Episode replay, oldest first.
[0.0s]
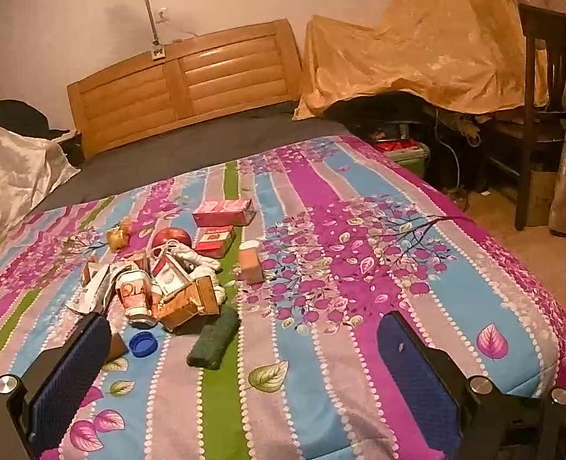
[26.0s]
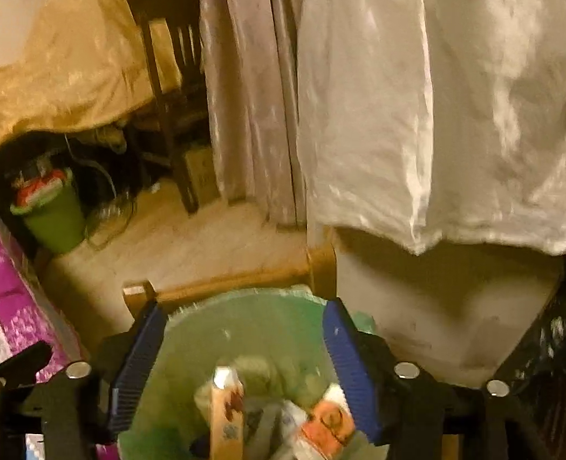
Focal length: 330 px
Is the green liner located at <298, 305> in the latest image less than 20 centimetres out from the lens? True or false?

false

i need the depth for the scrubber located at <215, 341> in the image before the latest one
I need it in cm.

Roughly 38.8 centimetres from the viewpoint.

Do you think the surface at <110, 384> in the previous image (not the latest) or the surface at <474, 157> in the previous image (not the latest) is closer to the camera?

That would be the surface at <110, 384> in the previous image (not the latest).

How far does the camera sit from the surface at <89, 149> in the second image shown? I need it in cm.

It's about 134.9 centimetres away.

